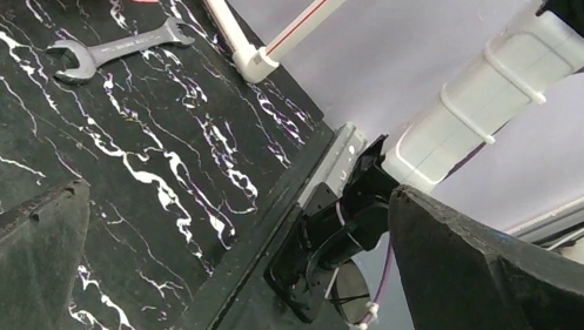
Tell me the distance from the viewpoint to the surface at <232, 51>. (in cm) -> 67
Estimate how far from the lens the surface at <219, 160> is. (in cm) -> 55
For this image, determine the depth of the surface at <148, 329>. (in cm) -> 39
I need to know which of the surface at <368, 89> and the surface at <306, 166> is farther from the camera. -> surface at <368, 89>
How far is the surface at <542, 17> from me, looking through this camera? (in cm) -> 40
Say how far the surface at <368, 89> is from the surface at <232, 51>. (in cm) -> 24
